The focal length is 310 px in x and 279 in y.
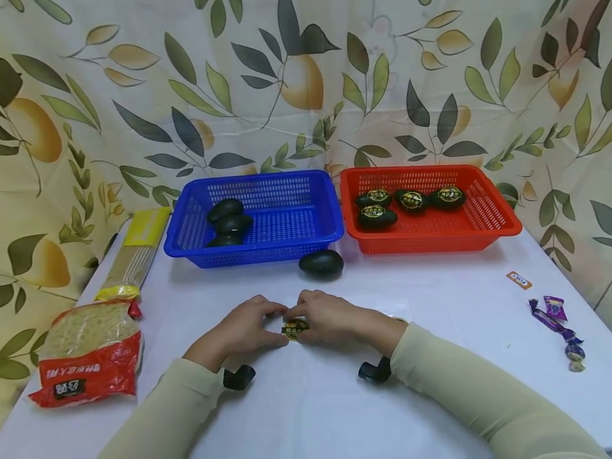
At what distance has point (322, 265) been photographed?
61.5 cm

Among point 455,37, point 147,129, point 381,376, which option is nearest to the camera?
point 381,376

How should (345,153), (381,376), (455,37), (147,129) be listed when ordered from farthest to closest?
1. (345,153)
2. (147,129)
3. (455,37)
4. (381,376)

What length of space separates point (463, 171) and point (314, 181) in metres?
0.375

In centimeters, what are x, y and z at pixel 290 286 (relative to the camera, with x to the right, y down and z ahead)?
(-3.0, 13.1, 63.9)

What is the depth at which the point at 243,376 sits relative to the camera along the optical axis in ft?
1.549

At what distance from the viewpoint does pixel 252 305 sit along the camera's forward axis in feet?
1.743

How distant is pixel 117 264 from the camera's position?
0.668 metres

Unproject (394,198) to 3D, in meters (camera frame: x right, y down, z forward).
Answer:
(0.225, -0.088, 0.764)

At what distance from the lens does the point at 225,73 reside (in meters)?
0.573

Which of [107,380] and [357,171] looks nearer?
[107,380]

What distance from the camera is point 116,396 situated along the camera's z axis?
1.541ft

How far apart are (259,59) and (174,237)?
40.3 cm

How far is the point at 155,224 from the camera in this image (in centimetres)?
76.1

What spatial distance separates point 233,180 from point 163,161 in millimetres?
158

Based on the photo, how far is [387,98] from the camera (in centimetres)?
62.3

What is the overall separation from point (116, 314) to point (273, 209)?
1.337 ft

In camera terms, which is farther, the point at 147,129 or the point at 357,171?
the point at 357,171

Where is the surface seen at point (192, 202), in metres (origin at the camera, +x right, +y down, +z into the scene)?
(-0.265, -0.071, 0.737)

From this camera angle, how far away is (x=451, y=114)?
64.7 cm

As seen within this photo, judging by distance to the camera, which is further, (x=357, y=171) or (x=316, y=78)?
(x=357, y=171)

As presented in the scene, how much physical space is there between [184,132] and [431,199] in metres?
0.598

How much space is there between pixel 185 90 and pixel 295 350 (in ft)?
1.861
